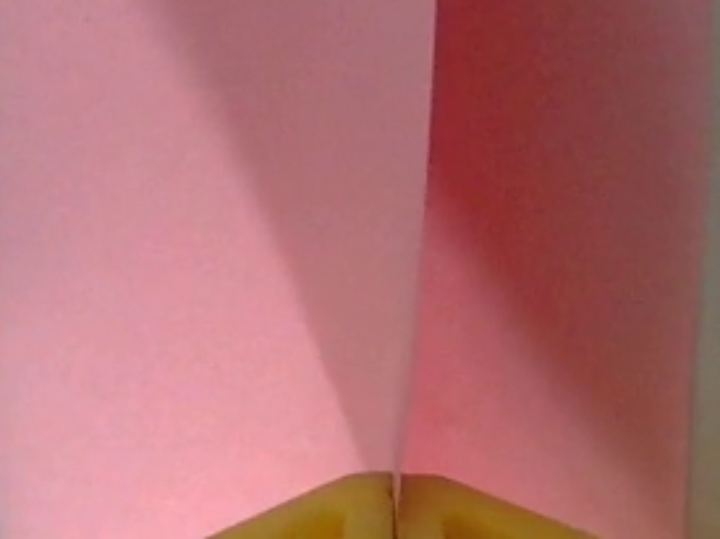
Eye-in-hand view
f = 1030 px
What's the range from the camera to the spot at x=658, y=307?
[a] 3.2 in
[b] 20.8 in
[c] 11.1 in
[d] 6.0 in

[a]

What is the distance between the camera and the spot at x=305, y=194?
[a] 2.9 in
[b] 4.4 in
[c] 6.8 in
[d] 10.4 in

[b]

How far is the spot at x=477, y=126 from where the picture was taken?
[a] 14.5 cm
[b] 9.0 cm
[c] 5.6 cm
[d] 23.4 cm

[b]

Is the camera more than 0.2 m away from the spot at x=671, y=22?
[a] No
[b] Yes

[a]

